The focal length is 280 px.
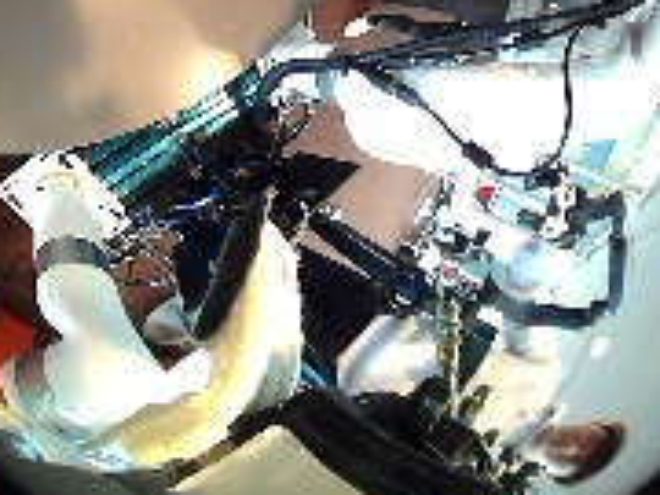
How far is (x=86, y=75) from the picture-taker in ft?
0.627

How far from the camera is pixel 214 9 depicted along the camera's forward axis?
22.4 cm

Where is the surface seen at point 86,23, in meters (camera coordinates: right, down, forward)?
(-0.251, -0.173, 0.153)

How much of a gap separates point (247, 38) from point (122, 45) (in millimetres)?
163

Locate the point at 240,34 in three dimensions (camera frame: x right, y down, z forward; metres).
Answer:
(-0.122, -0.253, 0.269)

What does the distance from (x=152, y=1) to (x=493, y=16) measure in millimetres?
1208

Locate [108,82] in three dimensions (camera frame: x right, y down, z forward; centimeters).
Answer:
(-24.4, -13.9, 21.2)

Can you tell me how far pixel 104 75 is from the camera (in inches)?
8.04

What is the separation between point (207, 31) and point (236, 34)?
0.043 m

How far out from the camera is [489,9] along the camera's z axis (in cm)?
72.7

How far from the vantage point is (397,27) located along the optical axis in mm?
1147

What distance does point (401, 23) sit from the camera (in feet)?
3.666

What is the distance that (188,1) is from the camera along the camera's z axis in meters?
0.199

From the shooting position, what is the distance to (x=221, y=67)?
0.945 ft

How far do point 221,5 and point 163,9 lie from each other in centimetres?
7.5

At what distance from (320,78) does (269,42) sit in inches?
3.75

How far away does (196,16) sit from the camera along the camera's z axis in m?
0.217
